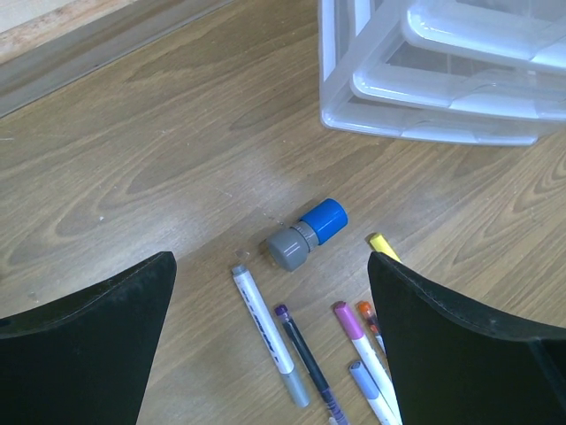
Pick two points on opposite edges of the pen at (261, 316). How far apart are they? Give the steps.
Actual size ≈ 12.1 cm
Edge pixels: (237, 267), (306, 405)
Apparent size = sqrt((306 - 237)^2 + (405 - 267)^2) = 154 px
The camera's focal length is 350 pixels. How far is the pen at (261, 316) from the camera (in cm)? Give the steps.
Depth = focal length * actual size / apparent size = 350 * 12.1 / 154 = 27.5 cm
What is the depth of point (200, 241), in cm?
27.4
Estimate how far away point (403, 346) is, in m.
0.108
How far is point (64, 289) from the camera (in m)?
0.248
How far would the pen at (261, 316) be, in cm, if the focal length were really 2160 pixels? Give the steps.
Depth = focal length * actual size / apparent size = 2160 * 12.1 / 154 = 169.7 cm
